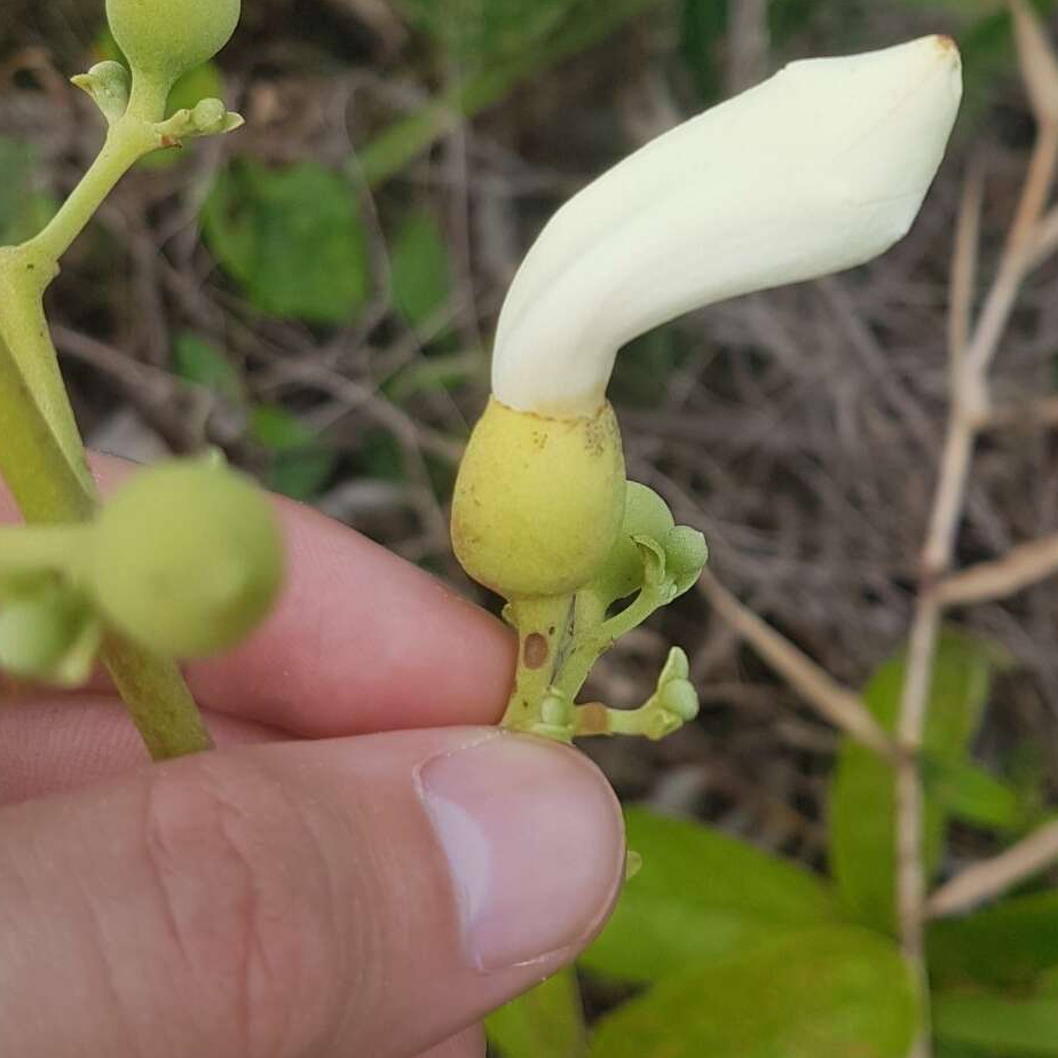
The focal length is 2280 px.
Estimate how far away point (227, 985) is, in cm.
13.9
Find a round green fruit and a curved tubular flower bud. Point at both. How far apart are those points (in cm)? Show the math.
Round green fruit: at (186, 558), depth ≈ 11.1 cm
Curved tubular flower bud: at (728, 213), depth ≈ 14.7 cm
Offset across the image ≈ 3.5 cm
Depth offset = 14.7 - 11.1 = 3.6 cm
Distance = sqrt(offset across the image^2 + depth offset^2) = sqrt(3.5^2 + 3.6^2) = 5.0 cm
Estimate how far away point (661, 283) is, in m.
0.151
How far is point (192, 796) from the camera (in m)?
0.140
